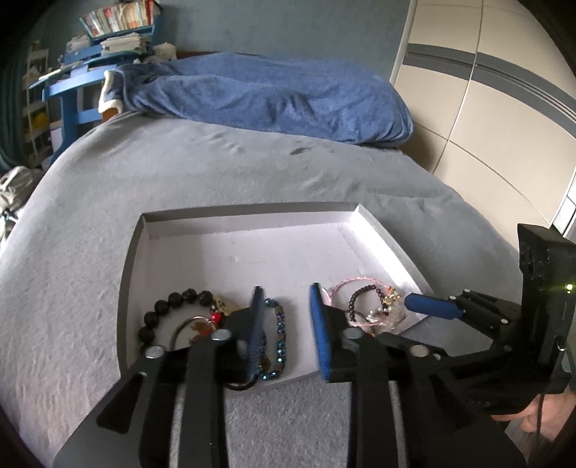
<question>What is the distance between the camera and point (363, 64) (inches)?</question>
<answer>Its depth is about 53.0 in.</answer>
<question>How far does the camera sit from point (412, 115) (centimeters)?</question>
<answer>137.2 cm from the camera.</answer>
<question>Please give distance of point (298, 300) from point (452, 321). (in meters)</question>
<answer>Around 0.212 m, point to point.</answer>
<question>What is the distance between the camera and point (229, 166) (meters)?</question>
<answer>The camera is 0.413 m from point (229, 166).</answer>
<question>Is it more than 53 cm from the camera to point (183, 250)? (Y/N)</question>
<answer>N</answer>
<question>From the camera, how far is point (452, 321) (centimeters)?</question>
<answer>Around 21.7 cm.</answer>
